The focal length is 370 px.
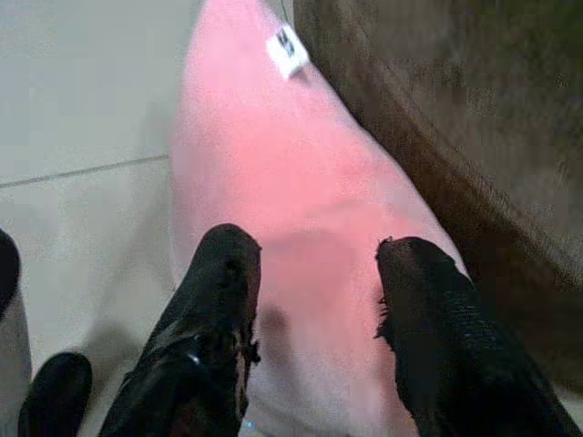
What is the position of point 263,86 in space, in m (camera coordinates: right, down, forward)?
(-0.016, -0.070, 0.204)

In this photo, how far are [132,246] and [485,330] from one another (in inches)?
21.11

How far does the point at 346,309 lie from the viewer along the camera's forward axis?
138 mm

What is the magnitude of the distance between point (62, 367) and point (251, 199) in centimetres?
47.5

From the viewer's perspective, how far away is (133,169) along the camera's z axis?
565 mm

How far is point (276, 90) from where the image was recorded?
0.200 m

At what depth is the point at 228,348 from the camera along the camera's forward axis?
6.3 centimetres

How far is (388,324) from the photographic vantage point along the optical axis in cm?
9.3

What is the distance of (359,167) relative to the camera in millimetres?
174

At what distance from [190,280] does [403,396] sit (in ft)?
0.166

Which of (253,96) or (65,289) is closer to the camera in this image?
(253,96)

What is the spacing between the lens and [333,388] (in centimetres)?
14.2

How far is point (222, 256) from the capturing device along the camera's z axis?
7.9 cm

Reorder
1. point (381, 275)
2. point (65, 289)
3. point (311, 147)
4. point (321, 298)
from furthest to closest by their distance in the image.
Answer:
1. point (65, 289)
2. point (311, 147)
3. point (321, 298)
4. point (381, 275)

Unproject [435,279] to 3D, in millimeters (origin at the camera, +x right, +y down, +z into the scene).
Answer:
(29, 13, 74)

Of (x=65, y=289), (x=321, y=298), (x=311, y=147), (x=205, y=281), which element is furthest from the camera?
(x=65, y=289)

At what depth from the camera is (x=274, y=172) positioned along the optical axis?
184mm

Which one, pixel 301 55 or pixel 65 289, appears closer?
pixel 301 55

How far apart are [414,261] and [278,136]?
4.92 inches

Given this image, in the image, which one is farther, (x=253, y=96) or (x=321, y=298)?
(x=253, y=96)

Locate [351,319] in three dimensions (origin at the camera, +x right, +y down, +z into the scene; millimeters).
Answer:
(22, 39, 138)

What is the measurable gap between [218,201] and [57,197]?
1.523 feet

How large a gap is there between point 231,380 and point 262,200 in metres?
0.125
